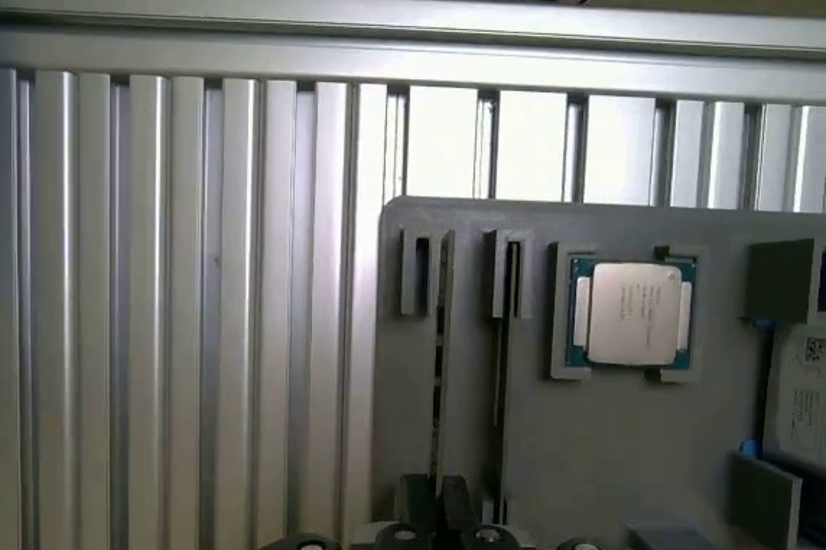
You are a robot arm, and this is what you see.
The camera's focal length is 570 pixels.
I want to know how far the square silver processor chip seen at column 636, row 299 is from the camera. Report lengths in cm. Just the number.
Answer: 23.3
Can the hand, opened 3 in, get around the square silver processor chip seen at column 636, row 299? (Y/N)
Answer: Y
